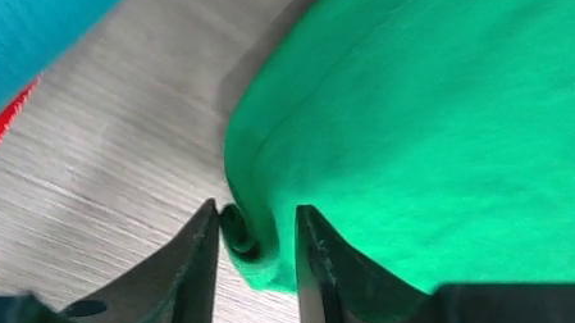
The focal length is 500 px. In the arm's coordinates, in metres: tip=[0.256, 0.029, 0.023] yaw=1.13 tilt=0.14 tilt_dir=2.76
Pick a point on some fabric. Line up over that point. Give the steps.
Fabric: pixel (470, 104)
Spot straight below the gripper: (260, 186)
Error right in the image ≈ 0.056 m
Error up in the image ≈ 0.033 m
Image right, in the arm's axes = (cos(yaw), sin(yaw)) = (cos(1.13), sin(1.13)) = (0.427, 0.904)
Image up, in the arm's axes = (-sin(yaw), cos(yaw)) = (-0.904, 0.427)
Move = error right × image right + error up × image up = 0.056 × (0.427, 0.904) + 0.033 × (-0.904, 0.427) = (-0.006, 0.065) m
Goal = tip + move = (0.256, 0.029) + (-0.006, 0.065) = (0.250, 0.094) m
Length of the move = √((-0.006)² + 0.065²) = 0.065 m
Already lined up (within 0.02 m)? 0.065 ≥ 0.02, so no
